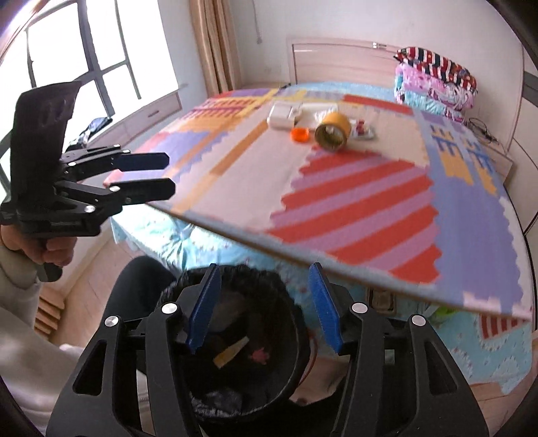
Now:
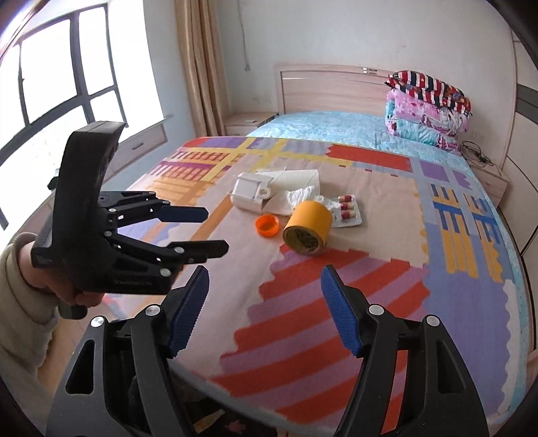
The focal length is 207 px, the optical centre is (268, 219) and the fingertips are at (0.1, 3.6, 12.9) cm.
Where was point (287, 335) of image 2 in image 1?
[326, 198]
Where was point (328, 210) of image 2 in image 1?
[348, 121]
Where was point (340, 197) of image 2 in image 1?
[355, 121]
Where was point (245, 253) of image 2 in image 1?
[285, 150]
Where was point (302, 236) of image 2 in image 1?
[330, 134]
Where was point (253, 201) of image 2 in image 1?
[287, 119]
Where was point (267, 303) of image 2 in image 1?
[306, 179]
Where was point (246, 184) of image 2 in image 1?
[281, 108]
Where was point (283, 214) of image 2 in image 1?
[312, 128]
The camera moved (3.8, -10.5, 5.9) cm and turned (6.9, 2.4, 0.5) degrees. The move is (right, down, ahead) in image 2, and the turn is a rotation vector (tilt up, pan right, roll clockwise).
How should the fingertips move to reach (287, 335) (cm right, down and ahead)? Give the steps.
Match in image 1: (326, 198)
Lens distortion: too large to triangulate
Estimated depth ≈ 16.7 cm
Right of the camera ≈ 1.7 cm
Down from the camera ≈ 10.6 cm
From the fingertips = (right, down, depth) − fingertips = (1.7, 10.6, 16.7) − (0.1, 3.6, 12.9) = (1.6, 7.0, 3.8) cm
Between the fingers? no
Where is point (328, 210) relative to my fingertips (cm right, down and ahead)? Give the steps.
Match in image 1: (348, 121)
Lens distortion: too large to triangulate
Estimated depth ≈ 22.3 cm
Right of the camera = (x − centre x) × depth / focal length = (328 − 268) × 22.3 / 207 = 6.5 cm
Down from the camera = (y − centre y) × depth / focal length = (210 − 219) × 22.3 / 207 = -1.0 cm
From the fingertips = (right, down, depth) − fingertips = (6.5, -1.0, 22.3) − (0.1, 3.6, 12.9) = (6.4, -4.6, 9.4) cm
Between the fingers? no
